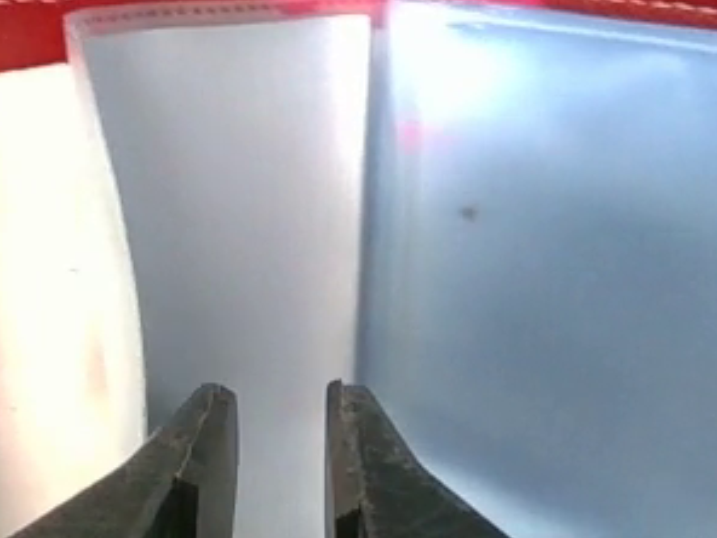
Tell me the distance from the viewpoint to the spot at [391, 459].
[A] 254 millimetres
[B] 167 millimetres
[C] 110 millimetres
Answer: C
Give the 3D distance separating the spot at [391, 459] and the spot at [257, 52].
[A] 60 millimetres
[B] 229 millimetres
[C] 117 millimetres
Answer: A
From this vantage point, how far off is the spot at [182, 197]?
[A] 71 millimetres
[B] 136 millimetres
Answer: B
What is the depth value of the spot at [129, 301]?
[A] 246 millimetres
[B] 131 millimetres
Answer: B
